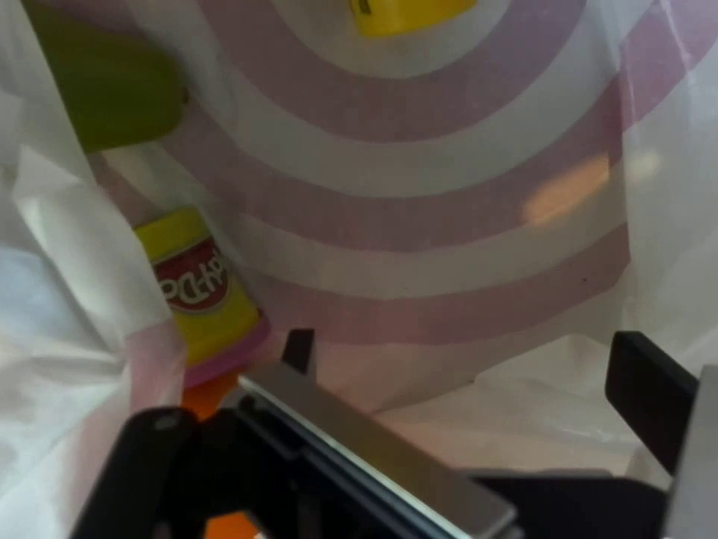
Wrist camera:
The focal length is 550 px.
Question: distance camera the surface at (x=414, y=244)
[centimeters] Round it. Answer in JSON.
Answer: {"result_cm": 22}

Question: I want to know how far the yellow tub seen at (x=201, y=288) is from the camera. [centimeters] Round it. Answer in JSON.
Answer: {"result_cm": 19}

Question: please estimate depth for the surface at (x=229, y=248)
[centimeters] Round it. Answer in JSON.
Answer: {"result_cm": 22}

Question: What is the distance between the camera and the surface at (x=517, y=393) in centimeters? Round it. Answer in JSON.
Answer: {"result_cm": 24}

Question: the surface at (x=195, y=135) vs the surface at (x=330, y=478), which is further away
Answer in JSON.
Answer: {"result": "surface at (x=195, y=135)"}

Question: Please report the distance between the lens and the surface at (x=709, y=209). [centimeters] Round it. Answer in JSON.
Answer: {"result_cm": 20}

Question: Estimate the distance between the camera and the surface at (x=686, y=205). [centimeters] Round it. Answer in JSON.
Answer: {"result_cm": 20}

